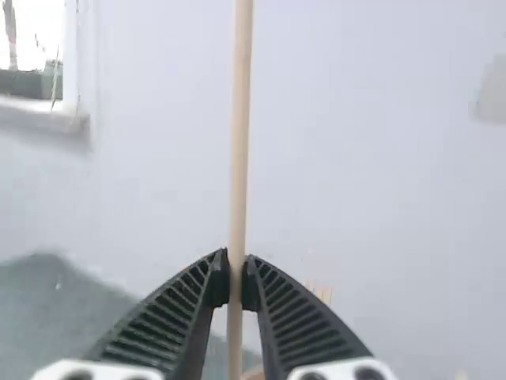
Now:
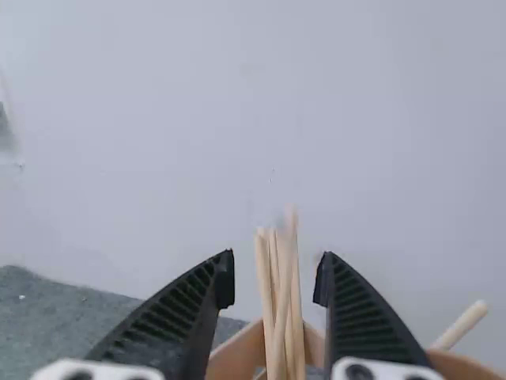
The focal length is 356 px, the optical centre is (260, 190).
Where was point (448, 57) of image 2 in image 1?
[466, 156]
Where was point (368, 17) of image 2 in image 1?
[409, 111]
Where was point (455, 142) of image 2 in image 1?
[461, 223]
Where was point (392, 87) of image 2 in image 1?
[417, 168]
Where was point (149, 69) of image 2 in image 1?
[221, 109]
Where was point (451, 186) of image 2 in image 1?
[451, 257]
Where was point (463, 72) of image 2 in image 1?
[476, 170]
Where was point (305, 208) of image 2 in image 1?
[325, 248]
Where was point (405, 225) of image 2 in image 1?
[408, 281]
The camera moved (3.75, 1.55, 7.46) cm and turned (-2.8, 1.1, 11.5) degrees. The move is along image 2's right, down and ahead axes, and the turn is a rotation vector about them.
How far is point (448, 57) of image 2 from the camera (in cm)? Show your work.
In image 1: (466, 156)
Lens distortion: small
Corrected for the turn = (466, 156) rotated by (2.8, -1.1, -11.5) degrees = (446, 99)
Disparity in y = 99 - 57 = 42 px
Pixels from centre = 99 - 190 = -91 px
Depth = (focal length * move down - pixels from centre * move ahead) / disparity = (356 * 1.55 - (-91) * 7.46) / 42 = (551.8 - (-678.86)) / 42 = 1230.66 / 42 = 29.3 cm
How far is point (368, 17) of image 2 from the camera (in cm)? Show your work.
In image 1: (409, 111)
Lens distortion: small
Corrected for the turn = (409, 111) rotated by (2.8, -1.1, -11.5) degrees = (383, 66)
Disparity in y = 66 - 17 = 49 px
Pixels from centre = 66 - 190 = -124 px
Depth = (focal length * move down - pixels from centre * move ahead) / disparity = (356 * 1.55 - (-124) * 7.46) / 49 = (551.8 - (-925.04)) / 49 = 1476.84 / 49 = 30.1 cm
